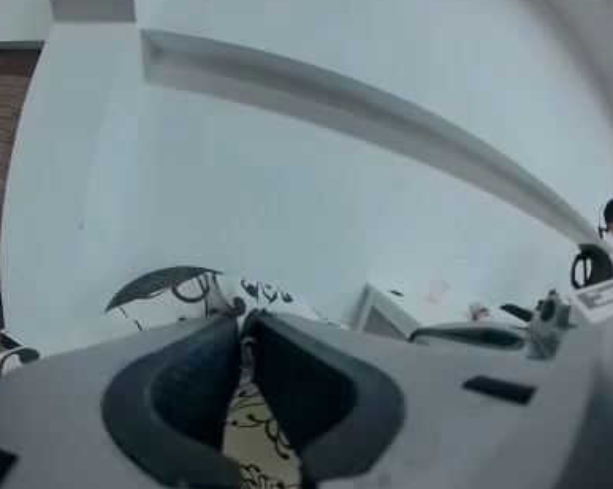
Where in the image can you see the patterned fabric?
(247, 429)

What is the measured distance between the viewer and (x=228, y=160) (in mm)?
806

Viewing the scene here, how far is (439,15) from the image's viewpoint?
0.74 m

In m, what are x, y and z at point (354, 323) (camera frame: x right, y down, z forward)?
(0.221, 0.361, 1.129)

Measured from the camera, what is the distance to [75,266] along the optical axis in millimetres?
585

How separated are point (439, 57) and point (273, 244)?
1034 millimetres

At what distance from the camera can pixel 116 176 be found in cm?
67.5

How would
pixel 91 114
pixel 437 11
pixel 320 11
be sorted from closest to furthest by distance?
pixel 91 114, pixel 320 11, pixel 437 11

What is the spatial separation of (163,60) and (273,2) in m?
0.48

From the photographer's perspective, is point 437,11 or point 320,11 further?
point 437,11

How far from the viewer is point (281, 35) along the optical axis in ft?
1.98

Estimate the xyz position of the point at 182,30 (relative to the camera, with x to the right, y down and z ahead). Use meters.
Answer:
(-0.370, -0.693, 0.506)

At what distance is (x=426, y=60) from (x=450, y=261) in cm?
93.2

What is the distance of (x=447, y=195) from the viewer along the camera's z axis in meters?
1.11

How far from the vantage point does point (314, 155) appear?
2.918 feet

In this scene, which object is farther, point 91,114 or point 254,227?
point 254,227

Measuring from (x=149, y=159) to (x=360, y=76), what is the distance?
833 millimetres

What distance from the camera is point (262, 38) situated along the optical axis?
588 millimetres
